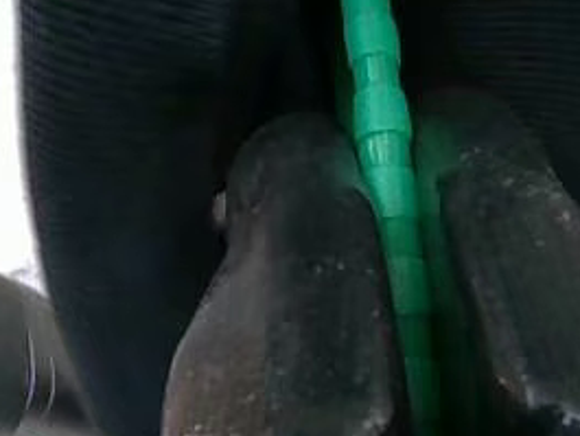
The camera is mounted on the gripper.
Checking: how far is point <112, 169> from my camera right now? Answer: 3.6 inches
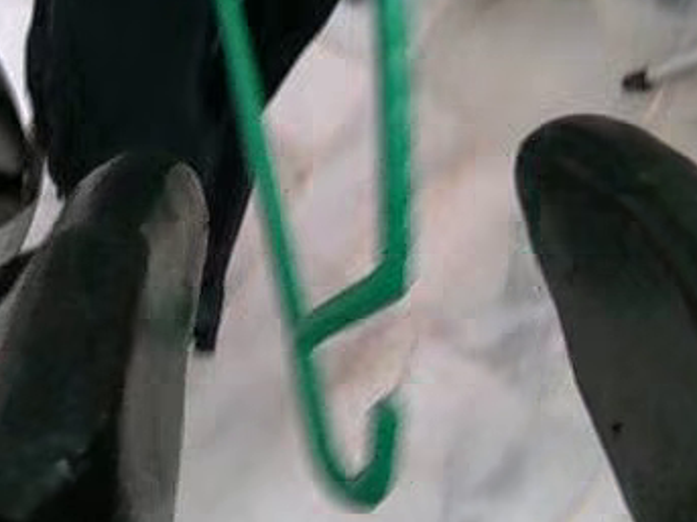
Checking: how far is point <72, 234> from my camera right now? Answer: 2.8 inches
